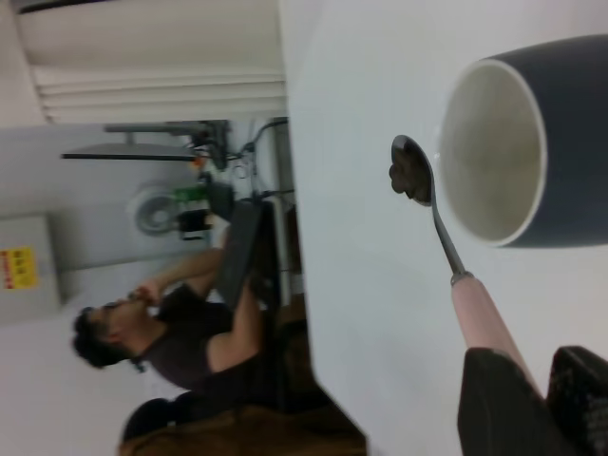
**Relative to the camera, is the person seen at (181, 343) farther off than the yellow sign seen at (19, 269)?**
no

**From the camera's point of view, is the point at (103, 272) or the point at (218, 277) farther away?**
the point at (103, 272)

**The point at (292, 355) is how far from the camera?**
around 1.96 m

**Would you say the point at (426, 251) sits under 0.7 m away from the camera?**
yes

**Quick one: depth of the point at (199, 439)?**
around 2.01 m

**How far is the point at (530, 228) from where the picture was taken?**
around 0.23 m

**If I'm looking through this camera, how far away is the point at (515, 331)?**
around 0.39 m

